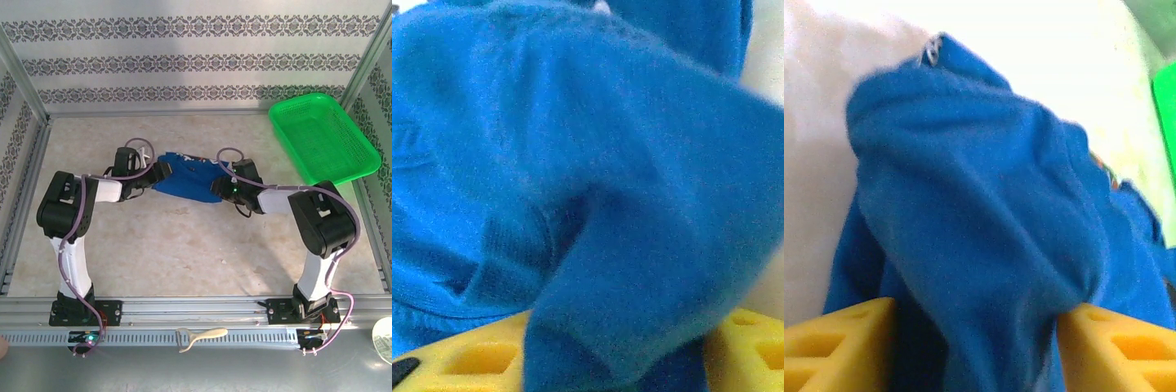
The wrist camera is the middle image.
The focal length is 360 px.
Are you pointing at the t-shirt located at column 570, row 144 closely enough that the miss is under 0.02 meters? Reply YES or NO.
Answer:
NO.
